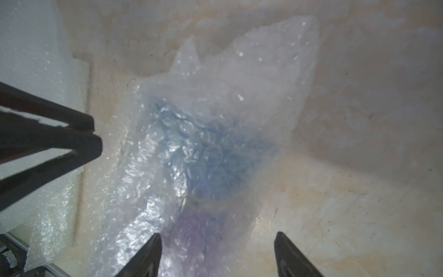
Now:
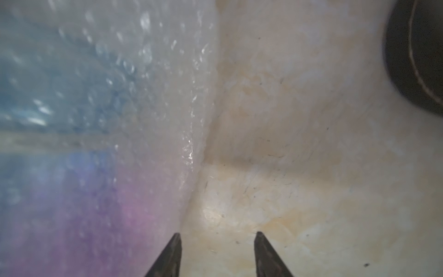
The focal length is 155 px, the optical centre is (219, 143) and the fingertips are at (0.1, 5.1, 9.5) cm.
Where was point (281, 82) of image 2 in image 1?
[370, 117]
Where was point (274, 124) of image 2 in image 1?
[359, 159]
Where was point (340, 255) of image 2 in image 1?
out of view
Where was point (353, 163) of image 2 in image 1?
out of view
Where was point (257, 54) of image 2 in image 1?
[343, 89]
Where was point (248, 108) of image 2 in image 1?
[328, 142]
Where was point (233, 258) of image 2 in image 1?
out of view
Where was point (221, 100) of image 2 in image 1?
[299, 133]
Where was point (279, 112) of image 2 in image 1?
[365, 148]
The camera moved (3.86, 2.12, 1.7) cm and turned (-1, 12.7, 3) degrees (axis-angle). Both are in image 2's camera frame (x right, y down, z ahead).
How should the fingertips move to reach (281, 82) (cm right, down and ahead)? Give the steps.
Same point in image 1: (370, 117)
Lens distortion: small
Without the rotation = (370, 117) rotated by (1, -12.7, -3) degrees = (313, 113)
Parallax in x = 313 - 281 = 32 px
Pixels from centre = 313 - 219 = 94 px
Depth = (focal length * move right - pixels from centre * move ahead) / parallax = (155 * 3.86 - 94 * 1.7) / 32 = (598.3 - 159.8) / 32 = 438.5 / 32 = 13.7 cm
Right of the camera: about 5.5 cm
Down from the camera: about -5.0 cm
Offset = (right, down, depth) - fingertips = (5.5, -5.0, 13.7) - (0.1, 5.1, 9.5) = (5.4, -10.1, 4.2) cm
Would the fingertips close on that exact spot? no
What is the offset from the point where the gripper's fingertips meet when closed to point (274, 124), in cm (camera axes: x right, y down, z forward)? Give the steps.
Same point in image 1: (359, 159)
Lens distortion: small
Without the rotation = (359, 159) rotated by (1, -12.7, -3) degrees = (307, 149)
Parallax in x = 307 - 274 = 33 px
Pixels from centre = 307 - 219 = 88 px
Depth = (focal length * move right - pixels from centre * move ahead) / parallax = (155 * 3.86 - 88 * 1.7) / 33 = (598.3 - 149.6) / 33 = 448.7 / 33 = 13.6 cm
Right of the camera = (x - centre x) * depth / focal length = (274 - 219) * 13.6 / 155 = 4.8 cm
Down from the camera = (y - centre y) * depth / focal length = (124 - 143) * 13.6 / 155 = -1.7 cm
Offset = (right, down, depth) - fingertips = (4.8, -1.7, 13.6) - (0.1, 5.1, 9.5) = (4.7, -6.8, 4.1) cm
Would the fingertips close on that exact spot? no
